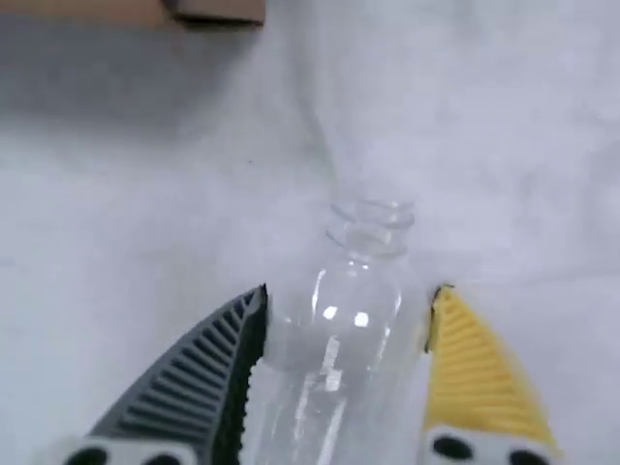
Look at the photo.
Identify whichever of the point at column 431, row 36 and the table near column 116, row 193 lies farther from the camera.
table near column 116, row 193

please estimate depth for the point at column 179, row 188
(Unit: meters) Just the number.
0.135

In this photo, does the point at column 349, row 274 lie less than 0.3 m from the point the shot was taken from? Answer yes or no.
yes

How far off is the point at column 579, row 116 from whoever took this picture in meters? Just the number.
0.109

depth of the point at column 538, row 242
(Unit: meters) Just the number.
0.122

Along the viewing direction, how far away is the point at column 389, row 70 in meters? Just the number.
0.112

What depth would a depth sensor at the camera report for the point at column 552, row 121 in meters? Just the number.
0.110

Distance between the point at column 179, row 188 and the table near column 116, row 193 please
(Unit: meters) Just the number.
0.022

